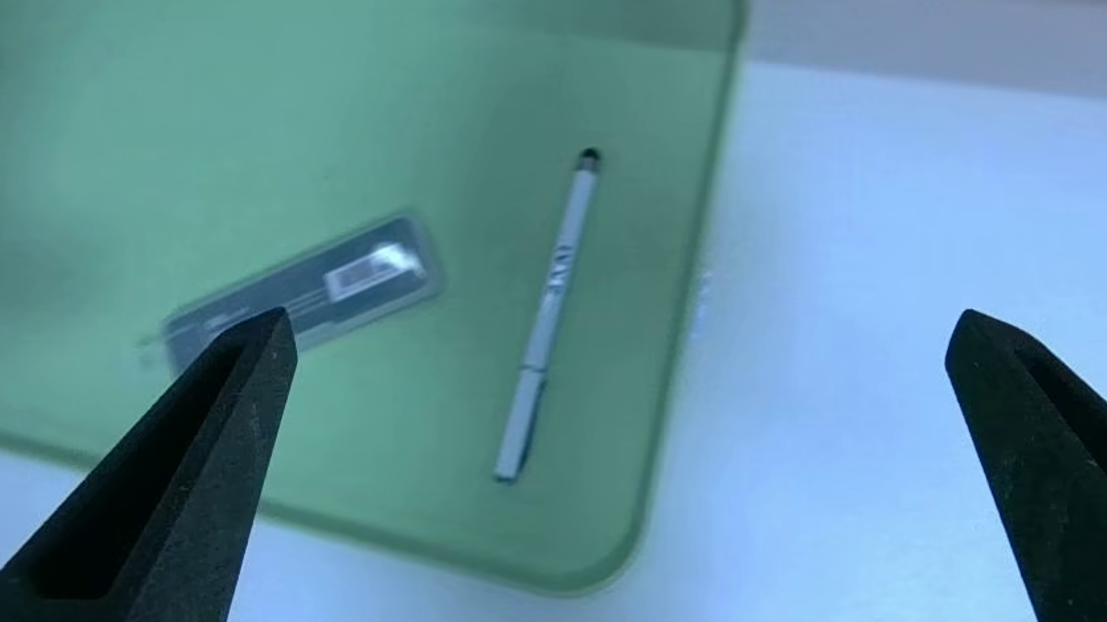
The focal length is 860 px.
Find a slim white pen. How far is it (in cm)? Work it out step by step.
Position in the image: (533, 369)
Opposite edges: (505, 482), (592, 149)
Size in pixels = sqrt((592 - 505)**2 + (482 - 149)**2) = 344 px
Actual size ~ 13.9 cm
Distance = focal length * actual size / size in pixels = 860 * 13.9 / 344 = 34.8 cm
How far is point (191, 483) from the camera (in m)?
0.09
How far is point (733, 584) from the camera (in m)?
0.33
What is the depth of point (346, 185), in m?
0.38
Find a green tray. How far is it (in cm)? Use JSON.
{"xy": [245, 74], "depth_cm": 39.3}
